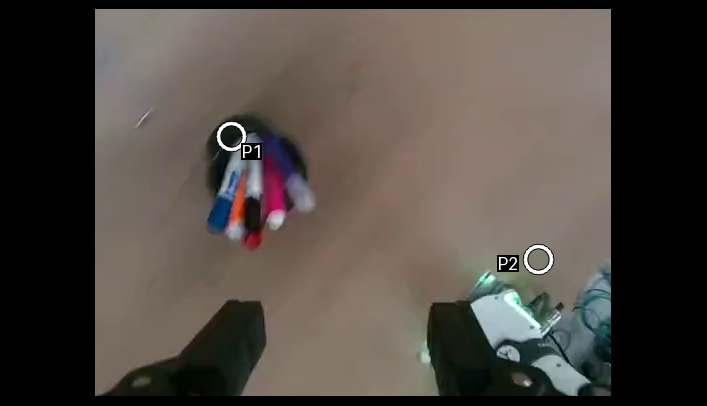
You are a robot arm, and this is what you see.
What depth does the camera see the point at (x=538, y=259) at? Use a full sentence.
The distance between the lens and the point at (x=538, y=259) is 71.1 cm.
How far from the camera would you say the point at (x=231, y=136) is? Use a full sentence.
Along the camera's viewing axis, the point at (x=231, y=136) is 38.7 cm out.
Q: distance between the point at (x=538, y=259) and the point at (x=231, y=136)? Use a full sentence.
The point at (x=538, y=259) and the point at (x=231, y=136) are 59.9 cm apart.
